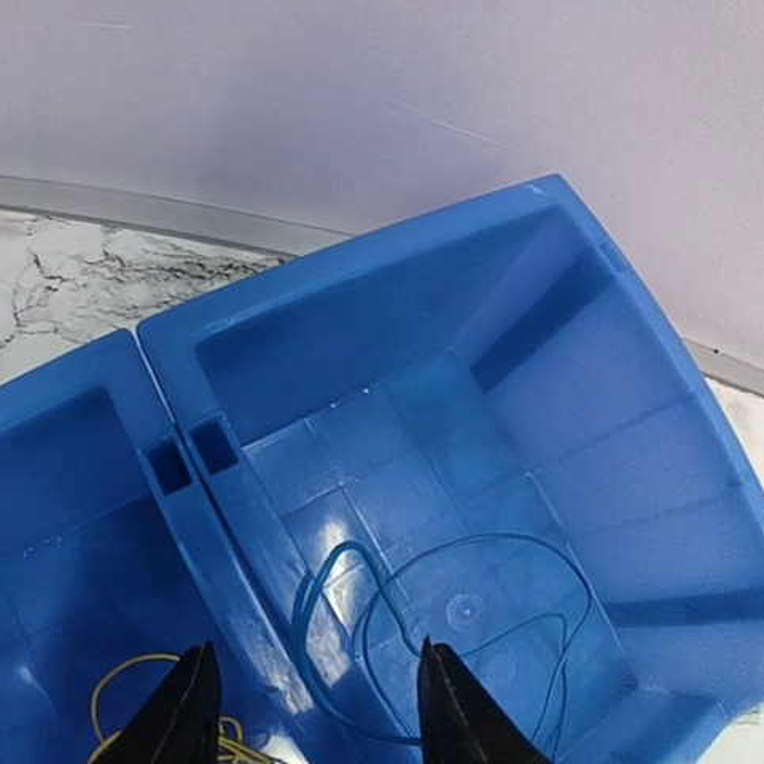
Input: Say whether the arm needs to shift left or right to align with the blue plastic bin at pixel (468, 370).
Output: Should be right.
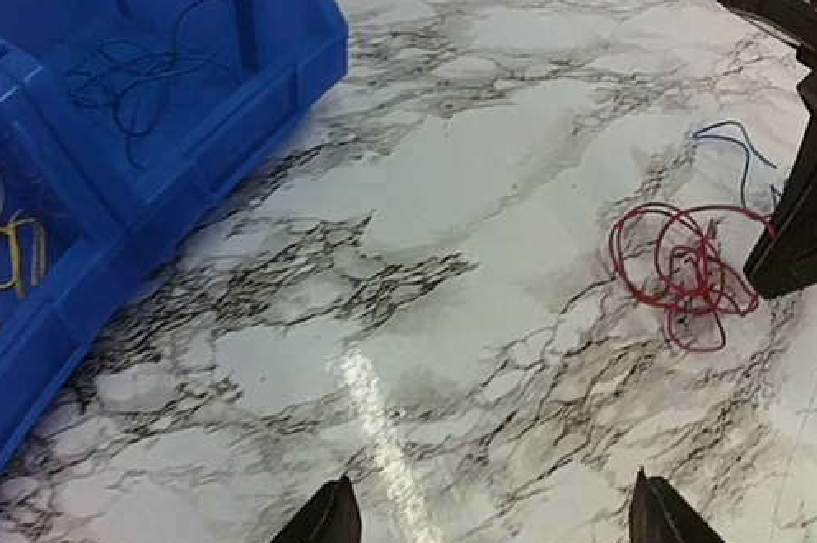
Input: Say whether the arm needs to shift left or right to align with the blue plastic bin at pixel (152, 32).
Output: Should be left.
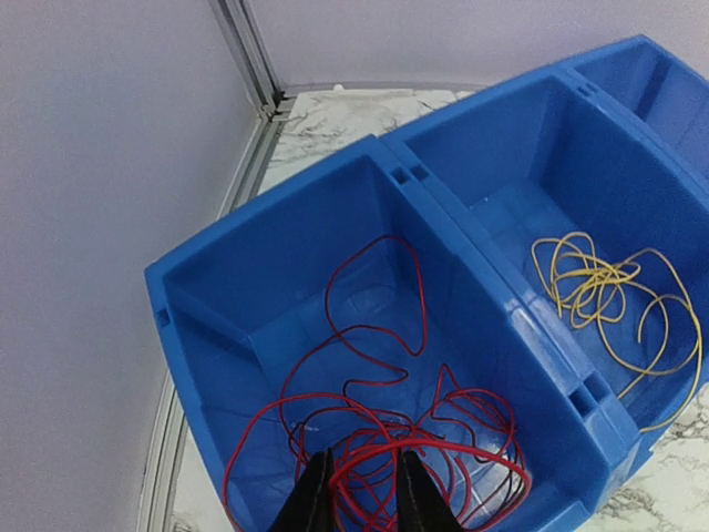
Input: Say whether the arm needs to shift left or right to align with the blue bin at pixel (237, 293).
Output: Should be left.
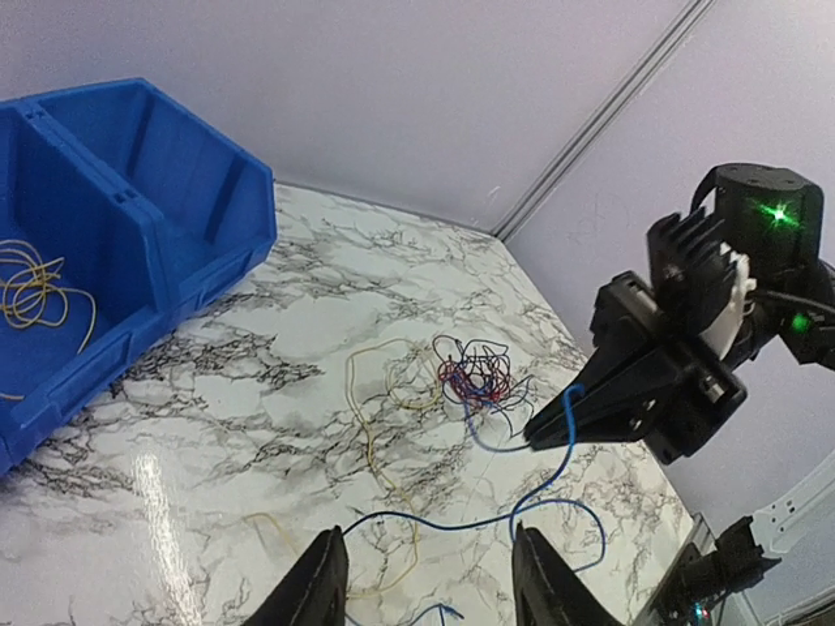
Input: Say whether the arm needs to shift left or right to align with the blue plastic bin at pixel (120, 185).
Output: Should be left.
